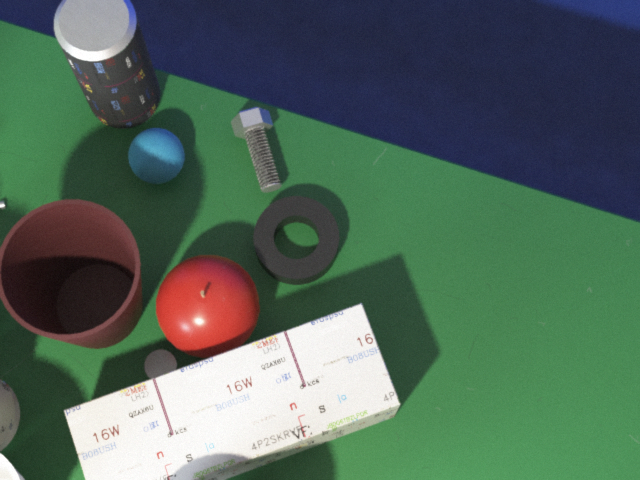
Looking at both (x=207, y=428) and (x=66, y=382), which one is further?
(x=66, y=382)

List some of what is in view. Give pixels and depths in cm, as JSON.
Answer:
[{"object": "box", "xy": [240, 406], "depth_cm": 79.6}]

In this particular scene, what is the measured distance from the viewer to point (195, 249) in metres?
0.895

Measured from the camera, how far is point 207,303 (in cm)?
81.8

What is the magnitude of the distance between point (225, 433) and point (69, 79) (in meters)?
0.306

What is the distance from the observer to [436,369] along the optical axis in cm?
87.2

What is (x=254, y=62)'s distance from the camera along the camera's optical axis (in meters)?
1.750

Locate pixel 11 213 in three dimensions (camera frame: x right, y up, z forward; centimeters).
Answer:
(-22.3, 1.9, 90.2)

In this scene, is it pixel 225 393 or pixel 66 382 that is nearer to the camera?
pixel 225 393

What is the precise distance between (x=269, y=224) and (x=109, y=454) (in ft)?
0.651

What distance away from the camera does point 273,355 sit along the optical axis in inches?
31.67

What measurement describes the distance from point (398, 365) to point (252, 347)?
0.121 metres

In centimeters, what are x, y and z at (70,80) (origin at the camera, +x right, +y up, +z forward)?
(-18.6, 11.9, 92.8)

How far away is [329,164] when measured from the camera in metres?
0.912

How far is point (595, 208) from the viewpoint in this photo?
90.4cm

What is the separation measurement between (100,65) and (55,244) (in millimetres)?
126

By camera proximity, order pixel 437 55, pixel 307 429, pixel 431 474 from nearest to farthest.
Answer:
pixel 307 429
pixel 431 474
pixel 437 55

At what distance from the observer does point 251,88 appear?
6.075 ft
